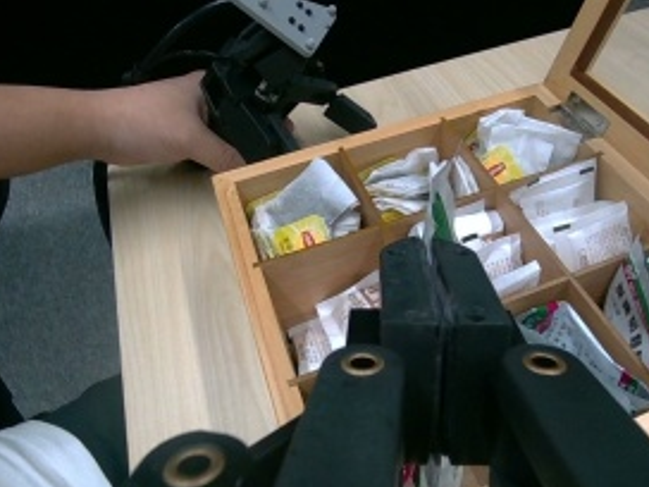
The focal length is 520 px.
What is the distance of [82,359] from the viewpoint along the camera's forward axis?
1.094 m

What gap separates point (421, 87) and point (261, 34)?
0.205m

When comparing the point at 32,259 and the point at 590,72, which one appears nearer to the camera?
the point at 590,72

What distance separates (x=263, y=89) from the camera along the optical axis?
358 millimetres

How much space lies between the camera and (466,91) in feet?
1.558

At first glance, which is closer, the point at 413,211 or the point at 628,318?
the point at 628,318

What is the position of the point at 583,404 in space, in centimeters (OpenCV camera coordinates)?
(3.1, 1.9, 5.9)

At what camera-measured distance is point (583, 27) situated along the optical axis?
0.314 metres

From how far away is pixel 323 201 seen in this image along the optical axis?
0.301 m

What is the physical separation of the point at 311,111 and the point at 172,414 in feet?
0.965

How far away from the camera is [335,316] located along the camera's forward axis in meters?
0.293

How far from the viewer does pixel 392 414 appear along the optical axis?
0.061m

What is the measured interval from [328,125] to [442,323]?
1.339 feet

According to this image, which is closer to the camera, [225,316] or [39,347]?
[225,316]

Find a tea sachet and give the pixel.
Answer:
(437, 204)

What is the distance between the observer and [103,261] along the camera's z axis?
126.3cm

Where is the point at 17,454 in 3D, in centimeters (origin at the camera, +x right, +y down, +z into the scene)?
(-18.9, 13.1, 34.1)

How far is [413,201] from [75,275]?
1.123 metres
